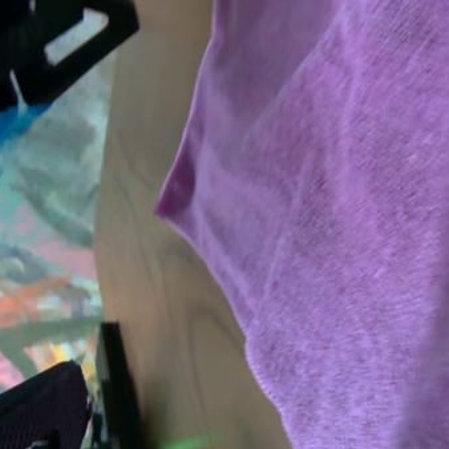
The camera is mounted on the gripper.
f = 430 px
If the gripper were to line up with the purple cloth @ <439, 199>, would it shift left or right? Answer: Right.
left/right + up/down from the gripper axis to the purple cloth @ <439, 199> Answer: Right: 4.1 cm; up: 3.2 cm.
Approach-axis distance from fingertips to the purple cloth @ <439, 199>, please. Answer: About 3.9 cm.
